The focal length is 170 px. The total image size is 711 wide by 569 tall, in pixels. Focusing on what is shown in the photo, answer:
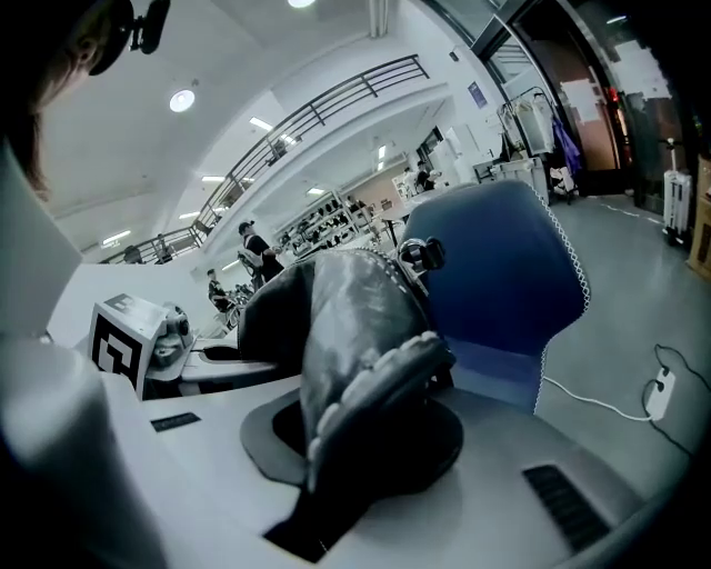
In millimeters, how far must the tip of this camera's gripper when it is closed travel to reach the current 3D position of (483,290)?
358

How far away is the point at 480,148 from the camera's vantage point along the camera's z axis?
2398 millimetres

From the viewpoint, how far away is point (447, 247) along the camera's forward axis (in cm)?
34.9

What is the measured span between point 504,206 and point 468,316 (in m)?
0.272

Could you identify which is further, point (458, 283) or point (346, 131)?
point (346, 131)

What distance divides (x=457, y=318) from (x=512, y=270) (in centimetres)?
20.1

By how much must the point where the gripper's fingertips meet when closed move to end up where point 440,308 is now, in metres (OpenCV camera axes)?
(0.242, 0.009, 0.330)

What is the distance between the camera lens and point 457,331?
1.439 ft

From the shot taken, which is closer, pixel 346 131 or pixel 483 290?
pixel 483 290

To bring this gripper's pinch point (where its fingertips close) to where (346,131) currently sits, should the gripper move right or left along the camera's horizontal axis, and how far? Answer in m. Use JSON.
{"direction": "left", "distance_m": 0.193}

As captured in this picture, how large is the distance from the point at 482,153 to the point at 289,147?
4274 mm

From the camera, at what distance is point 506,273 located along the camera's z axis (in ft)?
0.869

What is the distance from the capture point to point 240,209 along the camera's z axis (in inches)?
142.92

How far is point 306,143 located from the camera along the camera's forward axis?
2.827m

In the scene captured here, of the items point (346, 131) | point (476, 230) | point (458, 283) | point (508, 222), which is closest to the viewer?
point (508, 222)

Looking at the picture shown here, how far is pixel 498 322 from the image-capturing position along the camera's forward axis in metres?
0.325

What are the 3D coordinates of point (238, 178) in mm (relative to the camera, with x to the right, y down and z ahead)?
(-3178, -2915, 3532)

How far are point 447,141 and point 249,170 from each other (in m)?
4.922

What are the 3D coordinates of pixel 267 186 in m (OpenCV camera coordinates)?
(-2.085, -2.353, 3.343)

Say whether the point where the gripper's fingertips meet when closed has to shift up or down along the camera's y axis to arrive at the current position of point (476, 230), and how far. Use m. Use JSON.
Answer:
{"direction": "up", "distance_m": 0.165}

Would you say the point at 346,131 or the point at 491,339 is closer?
the point at 491,339

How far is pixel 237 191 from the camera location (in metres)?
3.741

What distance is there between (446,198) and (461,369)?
0.429 metres

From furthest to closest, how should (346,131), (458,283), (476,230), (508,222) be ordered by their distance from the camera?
1. (346,131)
2. (458,283)
3. (476,230)
4. (508,222)

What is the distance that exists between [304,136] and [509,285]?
4642 millimetres

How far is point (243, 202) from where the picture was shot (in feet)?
11.555

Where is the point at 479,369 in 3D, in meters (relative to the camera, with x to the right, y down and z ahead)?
(0.318, 0.215, 0.349)
